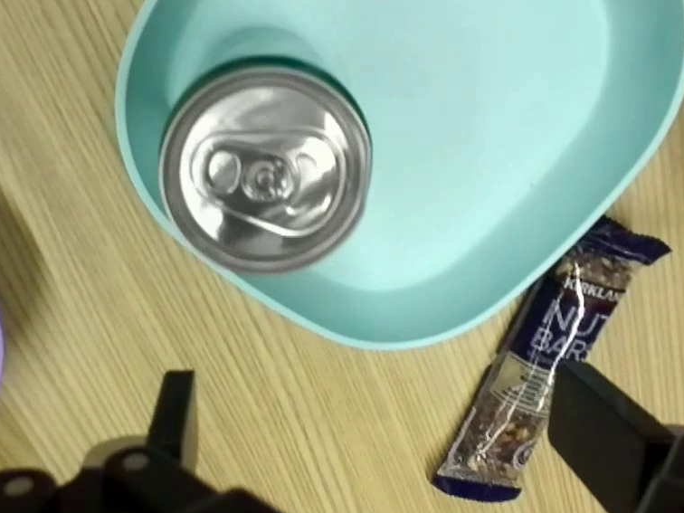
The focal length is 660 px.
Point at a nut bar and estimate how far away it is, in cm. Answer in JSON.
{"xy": [520, 398], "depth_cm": 31.4}
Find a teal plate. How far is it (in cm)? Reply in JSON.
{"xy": [479, 299], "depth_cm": 28.3}
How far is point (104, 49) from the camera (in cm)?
25.2
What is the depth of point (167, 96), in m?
0.257
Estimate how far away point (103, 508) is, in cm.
10.7
